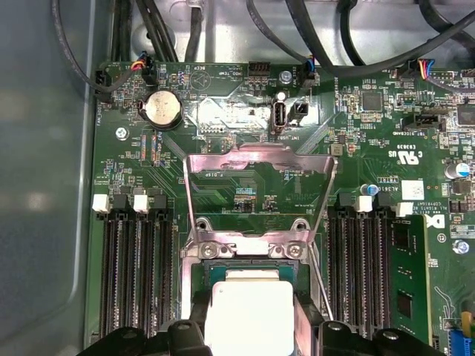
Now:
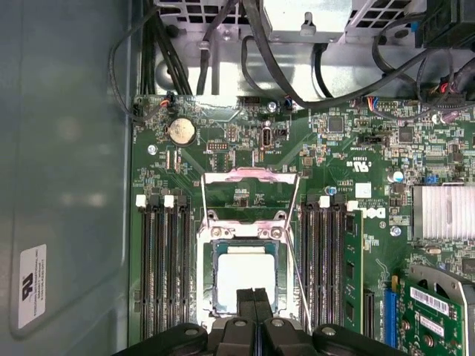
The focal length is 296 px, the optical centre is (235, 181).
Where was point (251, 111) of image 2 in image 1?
[258, 83]
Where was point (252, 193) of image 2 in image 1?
[260, 193]
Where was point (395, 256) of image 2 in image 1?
[463, 283]
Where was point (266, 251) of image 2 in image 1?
[280, 276]
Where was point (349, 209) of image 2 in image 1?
[399, 215]
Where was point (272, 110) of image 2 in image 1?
[285, 81]
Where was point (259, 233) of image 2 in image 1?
[270, 251]
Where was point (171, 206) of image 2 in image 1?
[145, 211]
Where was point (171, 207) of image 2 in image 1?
[144, 212]
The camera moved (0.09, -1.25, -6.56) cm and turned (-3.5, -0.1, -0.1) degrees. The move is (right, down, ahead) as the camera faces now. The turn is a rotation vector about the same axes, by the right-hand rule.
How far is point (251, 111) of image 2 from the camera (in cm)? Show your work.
In image 1: (258, 83)
Lens distortion: small
Without the rotation = (258, 83) rotated by (3.5, 0.1, 0.1) degrees = (259, 63)
Disparity in y = 63 - 111 = -48 px
Pixels from centre = 63 - 181 = -118 px
Depth = (focal length * move down - pixels from centre * move ahead) / disparity = (296 * (-1.25) - (-118) * (-6.56)) / (-48) = (-370 - 774.08) / (-48) = -1144.08 / (-48) = 23.8 cm
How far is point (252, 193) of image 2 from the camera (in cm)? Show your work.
In image 1: (260, 193)
Lens distortion: small
Without the rotation = (260, 193) rotated by (3.5, 0.1, 0.1) degrees = (260, 175)
Disparity in y = 175 - 193 = -18 px
Pixels from centre = 175 - 181 = -6 px
Depth = (focal length * move down - pixels from centre * move ahead) / disparity = (296 * (-1.25) - (-6) * (-6.56)) / (-18) = (-370 - 39.36) / (-18) = -409.36 / (-18) = 22.7 cm
